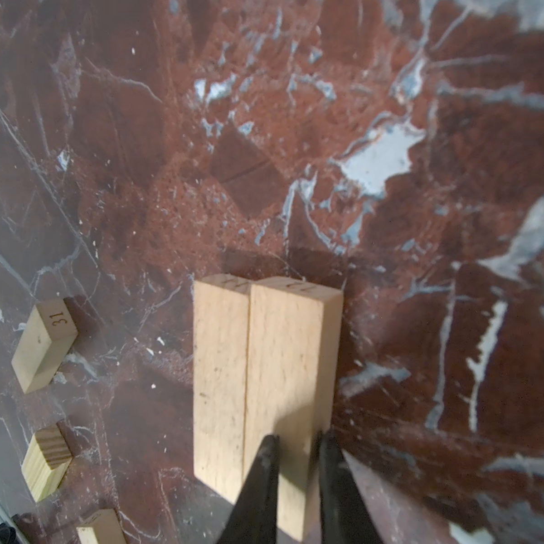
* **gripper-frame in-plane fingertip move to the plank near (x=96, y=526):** Left by 5 inches, down by 5 inches
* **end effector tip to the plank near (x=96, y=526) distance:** 7 inches
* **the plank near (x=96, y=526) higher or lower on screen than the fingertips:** Lower
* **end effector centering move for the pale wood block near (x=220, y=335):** Left by 1 inch, up by 1 inch
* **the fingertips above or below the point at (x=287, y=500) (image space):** Above
